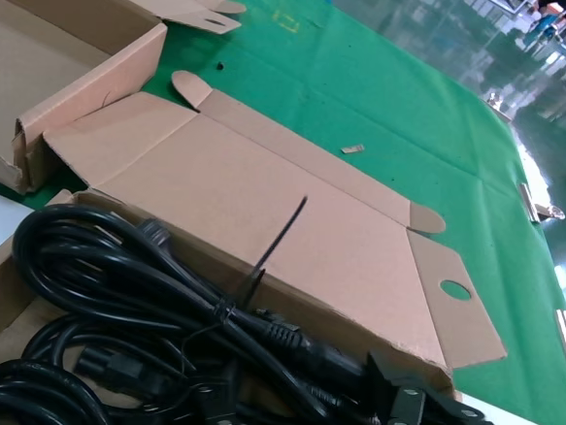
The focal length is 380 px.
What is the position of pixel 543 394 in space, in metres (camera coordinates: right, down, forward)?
(0.234, 0.164, 0.335)

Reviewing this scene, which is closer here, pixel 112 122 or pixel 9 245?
pixel 9 245

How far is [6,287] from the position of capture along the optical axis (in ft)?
0.550

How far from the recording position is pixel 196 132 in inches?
12.25

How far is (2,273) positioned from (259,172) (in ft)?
0.629

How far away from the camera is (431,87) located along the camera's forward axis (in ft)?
2.079

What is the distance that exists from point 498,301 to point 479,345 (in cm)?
14.5

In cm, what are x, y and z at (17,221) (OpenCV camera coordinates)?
(-15.8, 0.5, 22.5)

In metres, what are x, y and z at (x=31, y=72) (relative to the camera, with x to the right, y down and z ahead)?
(-0.197, -0.110, 0.296)

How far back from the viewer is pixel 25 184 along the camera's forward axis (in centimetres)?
22.9

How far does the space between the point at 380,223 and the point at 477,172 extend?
26.3 centimetres

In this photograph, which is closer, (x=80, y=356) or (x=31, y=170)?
(x=80, y=356)

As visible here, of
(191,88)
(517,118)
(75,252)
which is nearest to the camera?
(75,252)

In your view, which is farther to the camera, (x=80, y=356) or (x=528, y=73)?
(x=528, y=73)

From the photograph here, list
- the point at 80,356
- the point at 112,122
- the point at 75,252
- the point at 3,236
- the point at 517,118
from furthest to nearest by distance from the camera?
the point at 517,118 → the point at 112,122 → the point at 3,236 → the point at 80,356 → the point at 75,252

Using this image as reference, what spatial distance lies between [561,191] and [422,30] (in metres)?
1.876

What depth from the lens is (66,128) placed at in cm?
22.8

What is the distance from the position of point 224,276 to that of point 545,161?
3659 mm

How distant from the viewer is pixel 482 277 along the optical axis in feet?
1.304

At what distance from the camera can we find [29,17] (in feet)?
1.085

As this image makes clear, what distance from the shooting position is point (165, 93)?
0.353 m

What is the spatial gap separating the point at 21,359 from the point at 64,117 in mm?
138

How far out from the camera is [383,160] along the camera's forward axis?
44.5 cm
